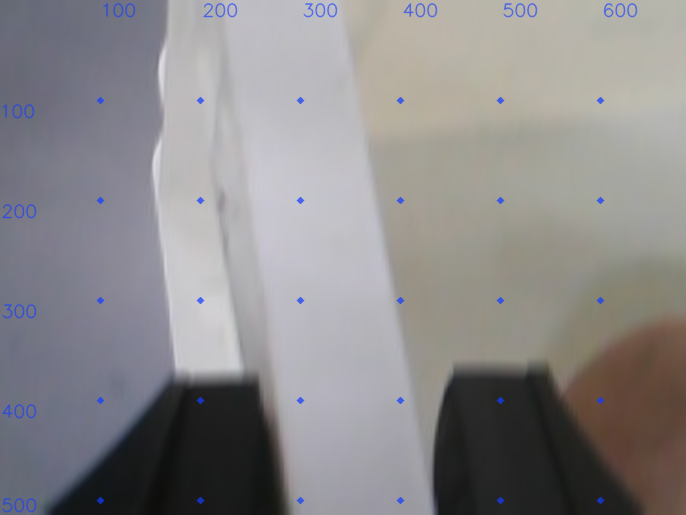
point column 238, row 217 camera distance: 4.5 in.
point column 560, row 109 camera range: 14.0 in.
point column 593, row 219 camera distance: 14.0 in.
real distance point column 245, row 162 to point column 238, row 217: 0.4 in.
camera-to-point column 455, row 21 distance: 11.0 in.
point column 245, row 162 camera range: 4.2 in.
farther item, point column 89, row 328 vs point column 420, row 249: Point column 89, row 328.
